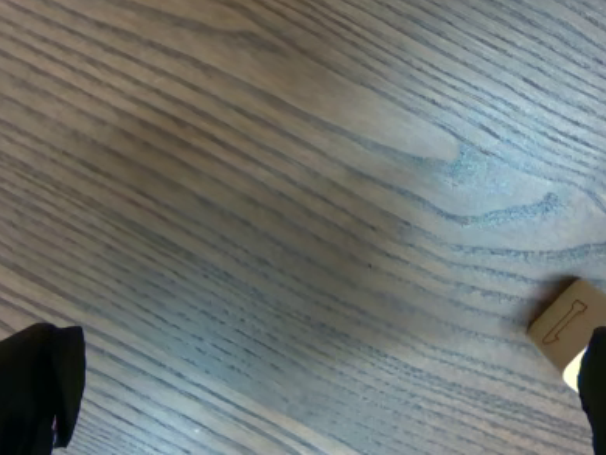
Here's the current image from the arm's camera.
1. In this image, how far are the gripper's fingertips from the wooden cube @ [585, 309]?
About 0.12 m.
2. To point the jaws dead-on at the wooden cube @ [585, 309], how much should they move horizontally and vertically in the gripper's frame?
0.09 m right, 0.04 m down.
